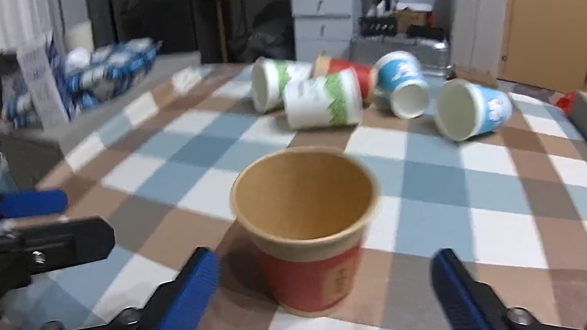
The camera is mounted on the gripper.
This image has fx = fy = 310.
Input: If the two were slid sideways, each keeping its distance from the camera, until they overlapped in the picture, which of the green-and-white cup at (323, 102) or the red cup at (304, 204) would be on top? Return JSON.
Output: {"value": "the red cup"}
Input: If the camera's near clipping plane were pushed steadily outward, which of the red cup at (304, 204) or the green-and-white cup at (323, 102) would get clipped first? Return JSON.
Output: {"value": "the red cup"}
